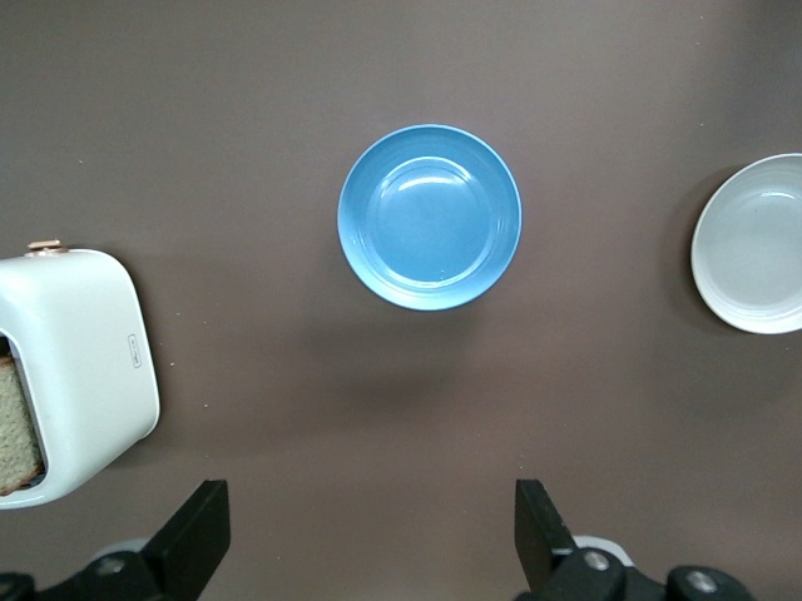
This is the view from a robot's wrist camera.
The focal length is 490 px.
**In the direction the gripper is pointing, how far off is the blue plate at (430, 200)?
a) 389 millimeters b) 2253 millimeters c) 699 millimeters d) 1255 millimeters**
a

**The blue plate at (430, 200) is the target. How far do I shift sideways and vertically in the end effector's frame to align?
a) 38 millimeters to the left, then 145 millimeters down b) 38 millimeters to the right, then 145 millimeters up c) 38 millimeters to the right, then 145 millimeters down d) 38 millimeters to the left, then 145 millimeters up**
b

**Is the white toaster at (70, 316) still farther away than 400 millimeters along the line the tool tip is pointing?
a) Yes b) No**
b

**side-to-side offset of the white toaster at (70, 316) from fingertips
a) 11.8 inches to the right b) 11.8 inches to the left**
b

